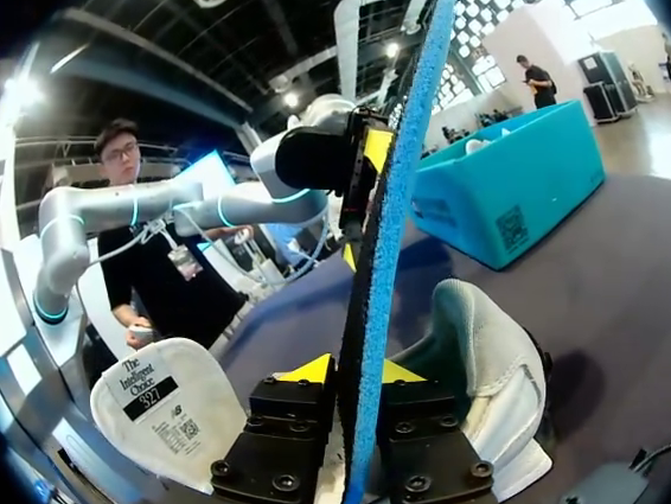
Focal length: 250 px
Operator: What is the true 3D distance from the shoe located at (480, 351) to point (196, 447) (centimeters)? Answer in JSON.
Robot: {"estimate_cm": 15.2}
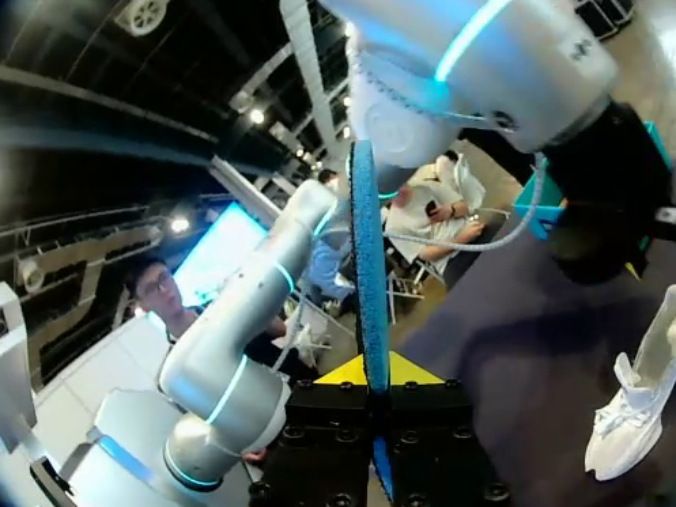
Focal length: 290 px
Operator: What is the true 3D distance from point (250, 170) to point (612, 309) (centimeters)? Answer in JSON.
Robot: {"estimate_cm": 776.0}
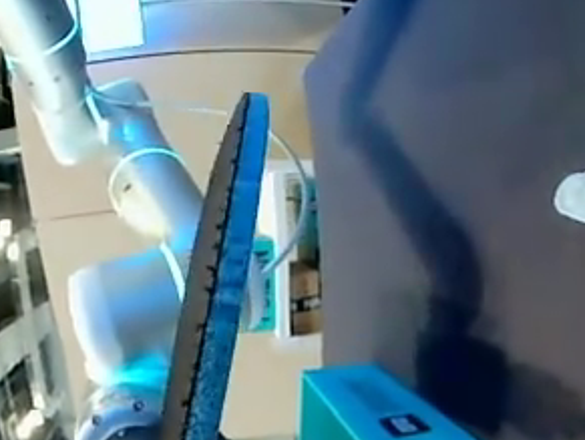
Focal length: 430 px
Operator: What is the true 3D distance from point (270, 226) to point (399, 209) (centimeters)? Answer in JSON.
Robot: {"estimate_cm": 127.8}
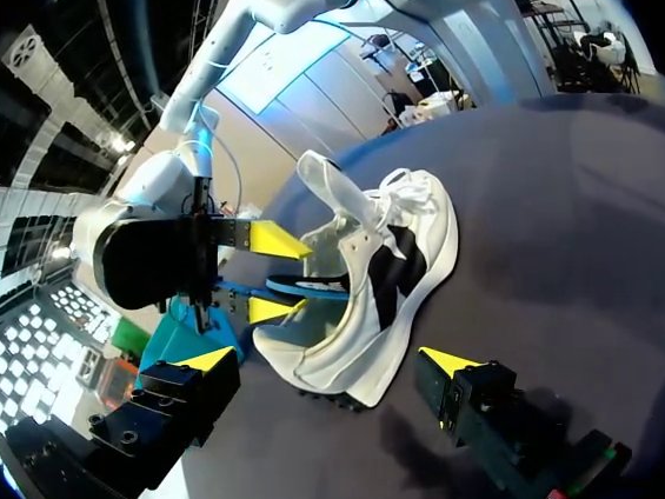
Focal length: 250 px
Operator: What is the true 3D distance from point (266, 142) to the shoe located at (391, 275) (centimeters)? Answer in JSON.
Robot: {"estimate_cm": 222.3}
